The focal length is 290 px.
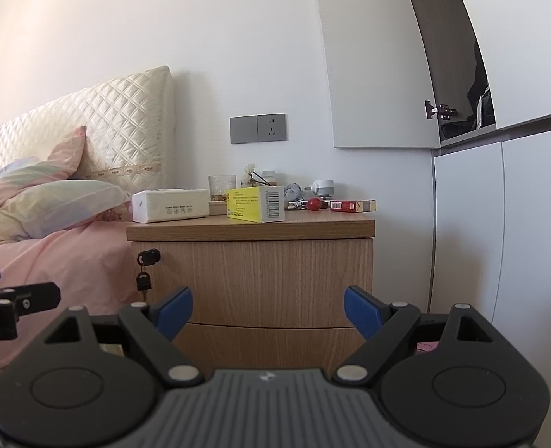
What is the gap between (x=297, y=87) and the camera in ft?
2.709

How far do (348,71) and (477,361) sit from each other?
905 millimetres

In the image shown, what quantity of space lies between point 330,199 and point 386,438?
0.797 m

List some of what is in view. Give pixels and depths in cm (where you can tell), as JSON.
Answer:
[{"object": "red ball", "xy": [314, 203], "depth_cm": 63.7}, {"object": "wooden nightstand", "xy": [255, 275], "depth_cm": 43.1}, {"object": "yellow box", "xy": [255, 203], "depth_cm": 41.5}, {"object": "glass", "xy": [221, 184]}, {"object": "white tissue pack", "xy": [171, 205], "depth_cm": 50.9}, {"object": "red packet", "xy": [349, 205], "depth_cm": 53.8}]

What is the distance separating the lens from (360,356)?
0.063 meters

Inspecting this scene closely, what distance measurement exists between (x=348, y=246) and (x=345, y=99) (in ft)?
1.880

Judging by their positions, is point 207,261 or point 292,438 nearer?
point 292,438

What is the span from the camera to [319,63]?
0.809 m

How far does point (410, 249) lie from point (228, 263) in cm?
65.2

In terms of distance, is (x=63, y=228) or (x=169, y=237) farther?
(x=63, y=228)

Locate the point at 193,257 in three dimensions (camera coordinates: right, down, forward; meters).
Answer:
(-0.129, 0.053, 0.441)

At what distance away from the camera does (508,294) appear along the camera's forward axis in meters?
0.440

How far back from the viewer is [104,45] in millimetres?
856

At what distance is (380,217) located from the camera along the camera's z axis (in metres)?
0.849

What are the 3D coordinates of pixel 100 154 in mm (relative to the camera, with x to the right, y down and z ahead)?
(-539, -213, 756)

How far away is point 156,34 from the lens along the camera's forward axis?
2.748 ft

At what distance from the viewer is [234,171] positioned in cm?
87.3

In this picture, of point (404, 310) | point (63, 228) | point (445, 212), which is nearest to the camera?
point (404, 310)
